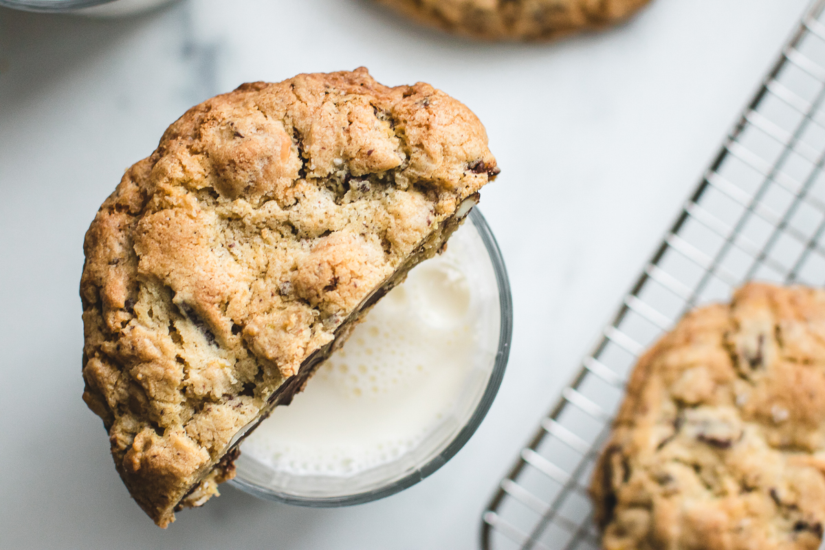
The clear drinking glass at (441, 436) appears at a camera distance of 21.9 centimeters.
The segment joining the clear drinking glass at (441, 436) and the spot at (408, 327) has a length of 2.6 centimeters.
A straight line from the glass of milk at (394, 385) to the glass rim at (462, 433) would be 1.9 centimeters long.
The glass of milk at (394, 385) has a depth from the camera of 22.0 centimeters.
